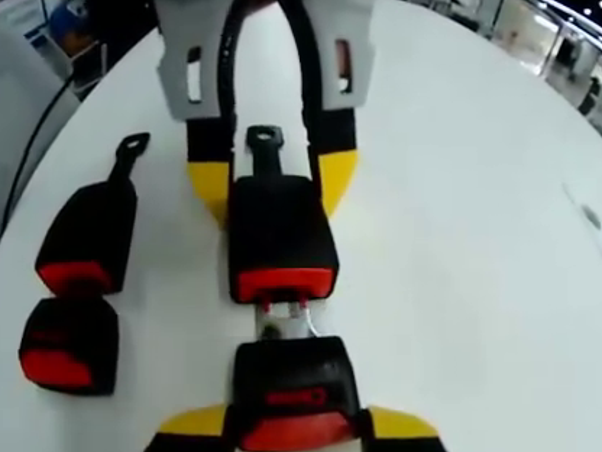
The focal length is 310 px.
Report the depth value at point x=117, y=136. Depth: 24.1 cm.
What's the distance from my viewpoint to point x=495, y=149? About 29.0 cm from the camera.
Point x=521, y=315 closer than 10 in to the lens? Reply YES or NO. YES
